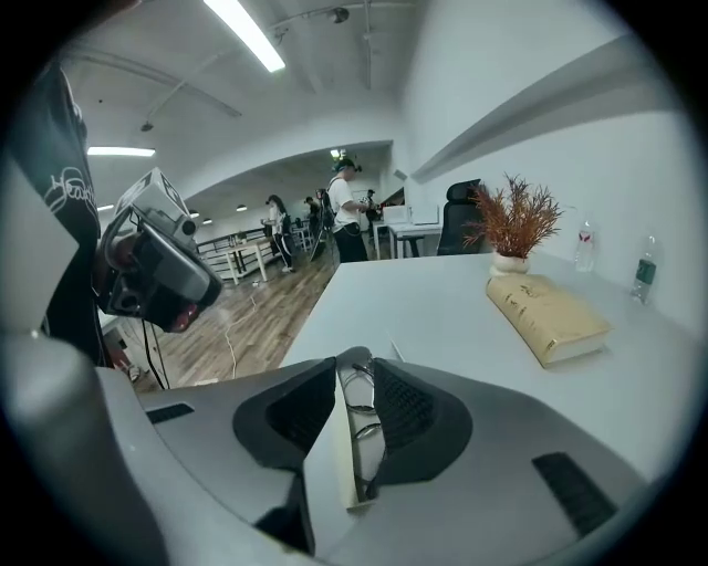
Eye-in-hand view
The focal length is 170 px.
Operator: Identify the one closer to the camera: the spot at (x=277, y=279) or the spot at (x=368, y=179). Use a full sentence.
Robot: In the comparison between the spot at (x=277, y=279) and the spot at (x=368, y=179), the closer to the camera is the spot at (x=277, y=279).
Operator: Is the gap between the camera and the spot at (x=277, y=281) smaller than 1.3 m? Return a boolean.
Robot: false
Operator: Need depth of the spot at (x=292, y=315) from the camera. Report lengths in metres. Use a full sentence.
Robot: Relative to the camera, the spot at (x=292, y=315) sits at a depth of 1.78 m.
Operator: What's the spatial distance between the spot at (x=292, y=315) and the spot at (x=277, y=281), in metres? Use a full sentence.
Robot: The segment joining the spot at (x=292, y=315) and the spot at (x=277, y=281) has a length of 1.35 m.
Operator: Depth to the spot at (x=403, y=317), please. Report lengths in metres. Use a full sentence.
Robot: The spot at (x=403, y=317) is at a depth of 0.30 m.
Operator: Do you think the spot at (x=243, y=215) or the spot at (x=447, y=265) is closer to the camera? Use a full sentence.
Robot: Of the spot at (x=243, y=215) and the spot at (x=447, y=265), the lower depth value goes to the spot at (x=447, y=265).
